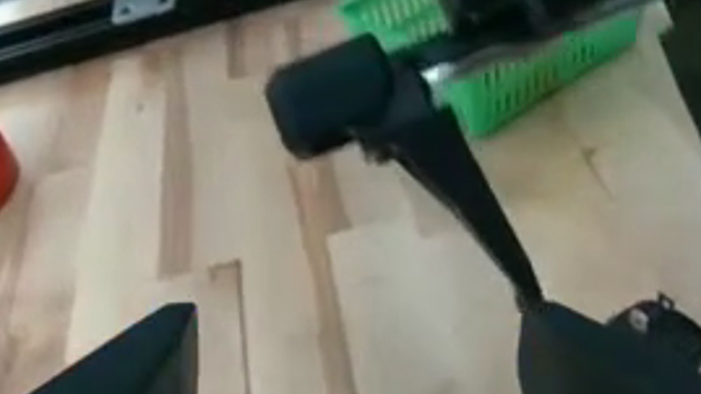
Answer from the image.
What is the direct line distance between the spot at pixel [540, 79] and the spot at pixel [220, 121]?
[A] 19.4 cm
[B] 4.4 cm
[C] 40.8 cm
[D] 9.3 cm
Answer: A
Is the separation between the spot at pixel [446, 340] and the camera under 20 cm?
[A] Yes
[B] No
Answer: B
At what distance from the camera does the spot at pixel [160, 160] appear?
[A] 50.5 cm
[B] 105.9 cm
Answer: A
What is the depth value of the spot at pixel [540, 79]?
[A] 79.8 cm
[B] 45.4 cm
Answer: B
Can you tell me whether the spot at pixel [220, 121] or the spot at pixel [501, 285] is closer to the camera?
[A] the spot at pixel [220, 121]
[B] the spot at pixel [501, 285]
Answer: B
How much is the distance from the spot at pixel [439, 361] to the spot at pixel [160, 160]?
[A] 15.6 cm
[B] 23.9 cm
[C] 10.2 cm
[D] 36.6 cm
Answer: B
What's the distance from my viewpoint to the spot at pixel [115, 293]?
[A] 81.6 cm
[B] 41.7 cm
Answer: B
